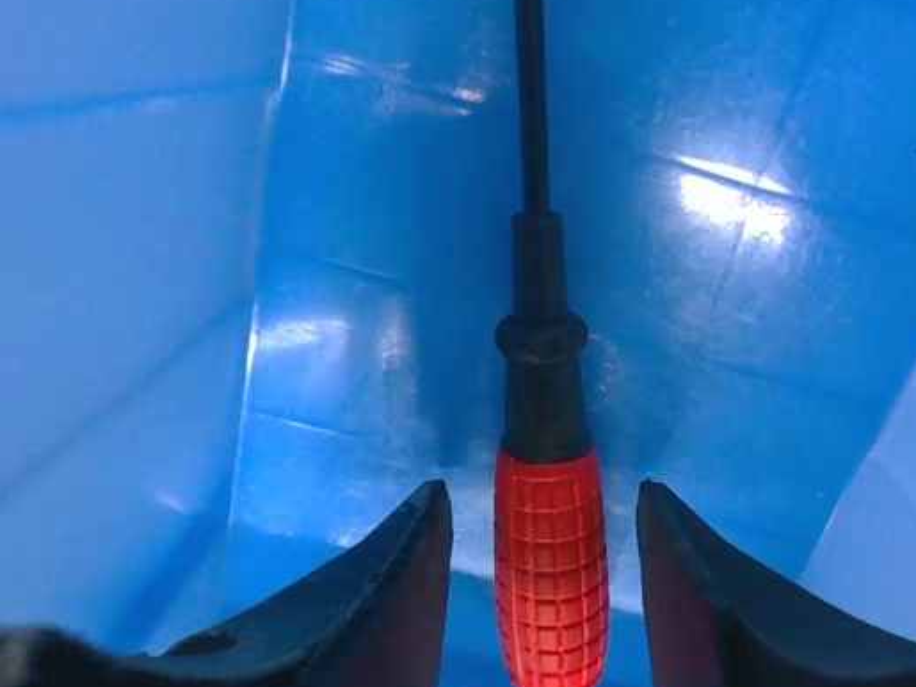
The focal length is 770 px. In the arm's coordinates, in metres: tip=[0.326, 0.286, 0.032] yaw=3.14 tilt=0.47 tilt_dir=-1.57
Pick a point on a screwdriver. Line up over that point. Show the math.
Screwdriver: pixel (546, 570)
Where the gripper would land: (547, 499)
Error right in the picture ≈ 0.000 m
Error up in the picture ≈ -0.008 m
Picture right, in the arm's axes = (cos(yaw), sin(yaw)) = (cos(3.14), sin(3.14)) = (-1.000, 0.002)
Picture up, in the arm's axes = (-sin(yaw), cos(yaw)) = (-0.002, -1.000)
Move = error right × picture right + error up × picture up = 0.000 × (-1.000, 0.002) + (-0.008) × (-0.002, -1.000) = (0.000, 0.008) m
New position = tip + move = (0.326, 0.286) + (0.000, 0.008) = (0.326, 0.294) m
Distance to move = √(0.000² + 0.008²) = 0.008 m
Lined up before moving (within 0.02 m)? 0.008 < 0.02, so yes
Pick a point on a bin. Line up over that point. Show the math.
Bin: pixel (31, 330)
Where the gripper would land: (547, 499)
Error right in the picture ≈ -0.058 m
Error up in the picture ≈ 0.050 m
Picture right, in the arm's axes = (cos(yaw), sin(yaw)) = (cos(3.14), sin(3.14)) = (-1.000, 0.002)
Picture up, in the arm's axes = (-sin(yaw), cos(yaw)) = (-0.002, -1.000)
Move = error right × picture right + error up × picture up = -0.058 × (-1.000, 0.002) + 0.050 × (-0.002, -1.000) = (0.058, -0.050) m
New position = tip + move = (0.326, 0.286) + (0.058, -0.050) = (0.384, 0.236) m
Distance to move = √(0.058² + (-0.050)²) = 0.077 m
Lined up before moving (within 0.02 m)? 0.077 ≥ 0.02, so no
